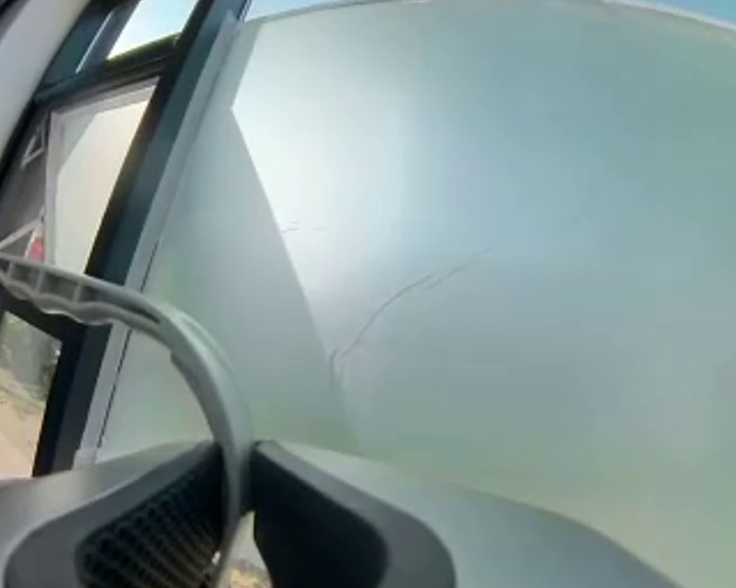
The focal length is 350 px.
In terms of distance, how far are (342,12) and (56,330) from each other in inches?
42.52

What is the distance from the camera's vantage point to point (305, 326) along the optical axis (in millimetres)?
589

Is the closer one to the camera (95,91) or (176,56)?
(176,56)

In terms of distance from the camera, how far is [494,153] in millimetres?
602

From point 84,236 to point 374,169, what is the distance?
2.945 feet

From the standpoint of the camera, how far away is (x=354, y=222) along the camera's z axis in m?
0.616

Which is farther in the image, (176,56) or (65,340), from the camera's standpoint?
(176,56)

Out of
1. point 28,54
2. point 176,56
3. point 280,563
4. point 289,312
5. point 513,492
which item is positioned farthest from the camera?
point 28,54

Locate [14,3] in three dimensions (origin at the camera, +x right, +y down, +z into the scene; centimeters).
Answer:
(-167.6, -157.0, 81.9)

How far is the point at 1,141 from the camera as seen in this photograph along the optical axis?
760 millimetres

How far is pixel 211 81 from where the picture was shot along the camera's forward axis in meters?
0.756

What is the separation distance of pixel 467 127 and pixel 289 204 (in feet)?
1.181

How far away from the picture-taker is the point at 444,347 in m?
0.550

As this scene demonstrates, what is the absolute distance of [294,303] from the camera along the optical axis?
1.971ft

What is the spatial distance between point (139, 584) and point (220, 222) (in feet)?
2.280

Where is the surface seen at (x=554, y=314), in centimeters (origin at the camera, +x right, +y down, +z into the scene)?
(28.4, 3.2, 53.5)

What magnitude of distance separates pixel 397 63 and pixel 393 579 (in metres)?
0.824

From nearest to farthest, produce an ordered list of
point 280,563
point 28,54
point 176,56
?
point 280,563 → point 176,56 → point 28,54

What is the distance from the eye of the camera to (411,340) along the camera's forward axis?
559 mm

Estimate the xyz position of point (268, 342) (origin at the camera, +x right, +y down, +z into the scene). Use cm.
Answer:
(-17.0, 8.7, 59.2)

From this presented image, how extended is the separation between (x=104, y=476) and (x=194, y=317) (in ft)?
2.060

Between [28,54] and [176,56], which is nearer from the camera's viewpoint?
[176,56]

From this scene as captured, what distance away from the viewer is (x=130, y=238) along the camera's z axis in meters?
0.603
